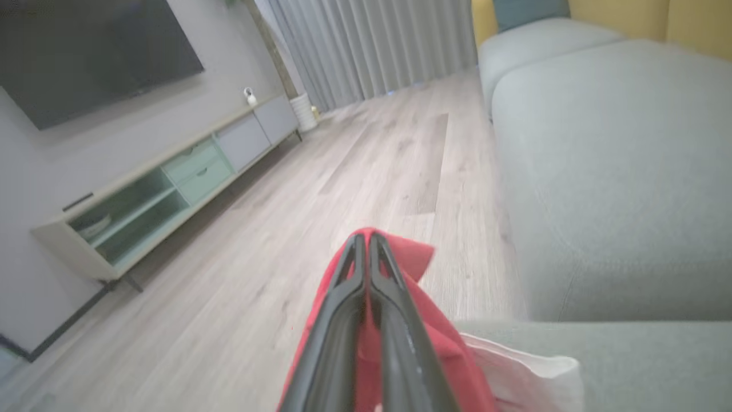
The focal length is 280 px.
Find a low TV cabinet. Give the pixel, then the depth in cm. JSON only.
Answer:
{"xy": [160, 188], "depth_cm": 166.2}

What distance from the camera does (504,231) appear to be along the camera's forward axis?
0.906 m

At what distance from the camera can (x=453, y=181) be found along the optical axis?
49.43 inches

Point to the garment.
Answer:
(442, 344)

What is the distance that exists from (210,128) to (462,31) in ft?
8.529

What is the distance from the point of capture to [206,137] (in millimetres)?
1844

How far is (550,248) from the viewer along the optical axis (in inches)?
16.58

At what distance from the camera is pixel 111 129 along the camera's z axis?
1.643 m

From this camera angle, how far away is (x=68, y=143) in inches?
56.88

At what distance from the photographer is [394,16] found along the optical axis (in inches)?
113.76

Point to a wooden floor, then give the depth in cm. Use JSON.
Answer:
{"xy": [343, 160], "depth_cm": 196.9}

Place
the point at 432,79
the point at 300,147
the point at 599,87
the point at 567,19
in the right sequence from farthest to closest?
the point at 432,79
the point at 300,147
the point at 567,19
the point at 599,87

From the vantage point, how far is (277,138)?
2.497m

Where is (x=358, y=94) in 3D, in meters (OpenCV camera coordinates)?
(-0.088, -1.546, 3.465)

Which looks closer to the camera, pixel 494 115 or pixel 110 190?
pixel 494 115

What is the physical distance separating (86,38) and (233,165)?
1.050 meters

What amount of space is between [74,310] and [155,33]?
1.828 m

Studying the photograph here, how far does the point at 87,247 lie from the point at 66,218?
6.07 inches

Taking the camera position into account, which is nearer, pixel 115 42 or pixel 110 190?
pixel 110 190

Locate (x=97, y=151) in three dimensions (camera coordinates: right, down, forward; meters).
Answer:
(-1.569, -0.393, 1.568)
